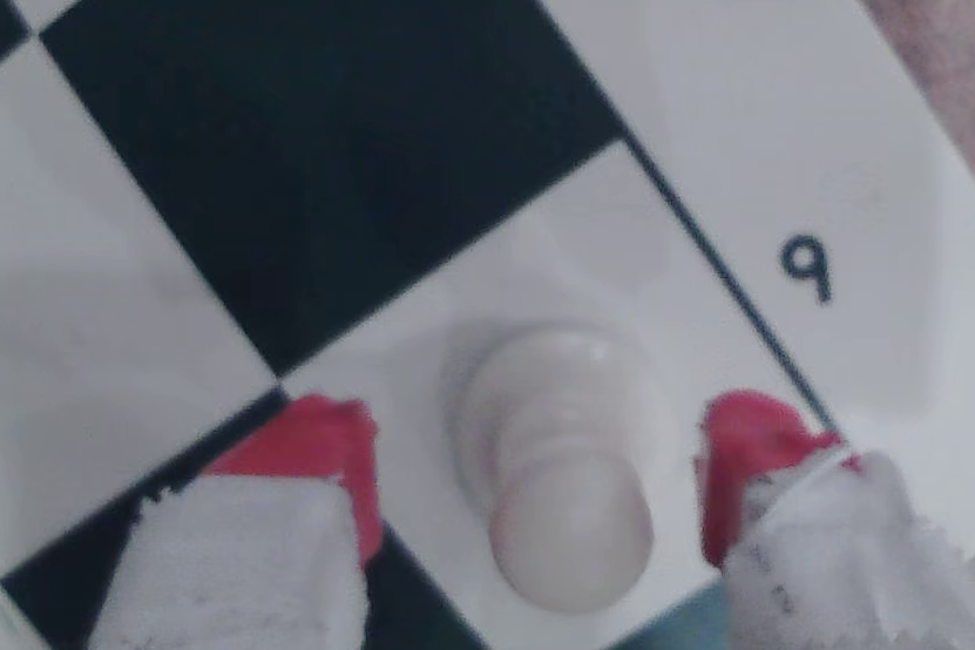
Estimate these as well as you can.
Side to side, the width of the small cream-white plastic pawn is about 0.02 meters.
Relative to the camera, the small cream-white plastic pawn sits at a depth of 0.10 meters.
